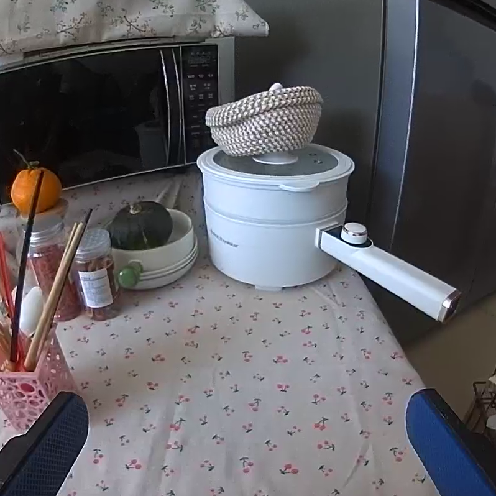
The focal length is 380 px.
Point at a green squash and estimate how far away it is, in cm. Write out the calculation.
Pixel: (144, 224)
Edges: (107, 227), (172, 224)
Size in the image = sqrt((172 - 107)^2 + (227 - 224)^2) = 65 px
True size ≈ 10.1 cm
Distance = focal length * true size / size in the image = 380 * 10.1 / 65 = 59.0 cm
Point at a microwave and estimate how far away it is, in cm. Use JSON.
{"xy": [89, 115], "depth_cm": 58.2}
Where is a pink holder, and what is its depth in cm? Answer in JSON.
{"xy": [23, 395], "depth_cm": 31.5}
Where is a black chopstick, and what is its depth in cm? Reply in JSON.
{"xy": [16, 317], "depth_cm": 31.7}
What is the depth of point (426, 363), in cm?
83.9
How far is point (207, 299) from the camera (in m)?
0.559
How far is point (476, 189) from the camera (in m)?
0.708
